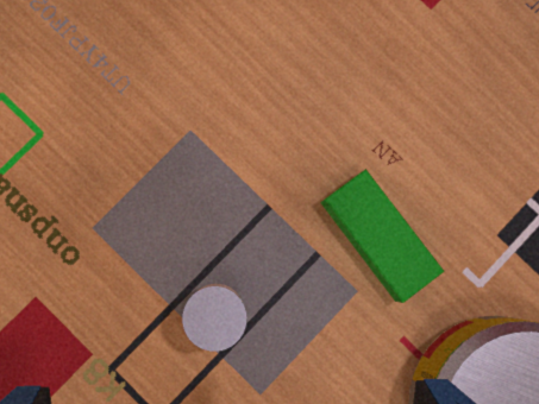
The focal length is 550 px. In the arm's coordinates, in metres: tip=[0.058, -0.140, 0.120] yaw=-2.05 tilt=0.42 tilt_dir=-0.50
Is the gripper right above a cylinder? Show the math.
Cylinder: at (214, 317)
Going straight down, the gripper lands at: (230, 333)
Gap right in the image ≈ -0.007 m
Gap up in the image ≈ 0.007 m
Image right, in the arm's axes = (cos(yaw), sin(yaw)) = (cos(-2.05), sin(-2.05)) = (-0.461, -0.887)
Image up, in the arm's axes = (-sin(yaw), cos(yaw)) = (0.887, -0.461)
Move = gap right · image right + gap up · image up = -0.007 · (-0.461, -0.887) + 0.007 · (0.887, -0.461) = (0.009, 0.003) m
Target = tip + move = (0.058, -0.140) + (0.009, 0.003) = (0.067, -0.137) m
Length of the move = √(0.009² + 0.003²) = 0.009 m
Lined up (within 0.02 m)? 0.009 < 0.02, so yes
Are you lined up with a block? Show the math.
Block: at (382, 237)
Going straight down, the gripper lands at: (230, 333)
Gap right in the image ≈ 0.072 m
Gap up in the image ≈ 0.041 m
Image right, in the arm's axes = (cos(yaw), sin(yaw)) = (cos(-2.05), sin(-2.05)) = (-0.461, -0.887)
Image up, in the arm's axes = (-sin(yaw), cos(yaw)) = (0.887, -0.461)
Move = gap right · image right + gap up · image up = 0.072 · (-0.461, -0.887) + 0.041 · (0.887, -0.461) = (0.003, -0.083) m
Target = tip + move = (0.058, -0.140) + (0.003, -0.083) = (0.061, -0.223) m
Length of the move = √(0.003² + (-0.083)²) = 0.083 m
Lined up (within 0.02 m)? 0.083 ≥ 0.02, so no
